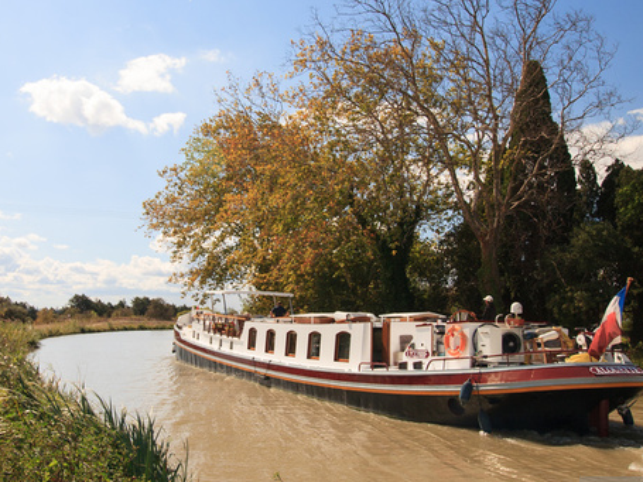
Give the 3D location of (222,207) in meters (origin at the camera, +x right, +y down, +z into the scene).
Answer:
(-5.14, -1.75, 31.06)

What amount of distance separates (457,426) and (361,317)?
5011 mm

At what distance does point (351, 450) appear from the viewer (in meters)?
11.0

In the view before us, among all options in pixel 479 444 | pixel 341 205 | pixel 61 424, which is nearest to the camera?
pixel 61 424

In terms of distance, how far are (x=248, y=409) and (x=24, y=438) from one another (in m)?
9.44

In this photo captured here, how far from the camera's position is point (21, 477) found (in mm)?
5341

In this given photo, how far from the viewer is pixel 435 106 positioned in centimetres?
2276

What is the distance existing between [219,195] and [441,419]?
21.4 metres

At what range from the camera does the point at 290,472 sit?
9.51 m

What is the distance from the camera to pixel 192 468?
982 centimetres

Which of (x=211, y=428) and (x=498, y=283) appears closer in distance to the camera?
(x=211, y=428)

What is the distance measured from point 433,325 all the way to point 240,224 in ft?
57.1

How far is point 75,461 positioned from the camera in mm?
5934

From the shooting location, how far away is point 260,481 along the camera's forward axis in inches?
360

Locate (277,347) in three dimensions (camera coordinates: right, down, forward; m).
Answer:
(-1.48, 3.64, 19.99)

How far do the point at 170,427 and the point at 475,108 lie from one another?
568 inches

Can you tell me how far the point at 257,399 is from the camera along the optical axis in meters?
17.5

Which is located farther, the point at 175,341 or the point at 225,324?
the point at 175,341

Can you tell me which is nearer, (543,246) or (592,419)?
(592,419)

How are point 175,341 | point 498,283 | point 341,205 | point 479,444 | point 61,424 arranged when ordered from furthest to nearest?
point 175,341, point 341,205, point 498,283, point 479,444, point 61,424

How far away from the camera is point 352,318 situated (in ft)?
56.2

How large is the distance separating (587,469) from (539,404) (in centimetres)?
226

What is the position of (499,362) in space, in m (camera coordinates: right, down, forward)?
(3.94, 2.69, 12.60)
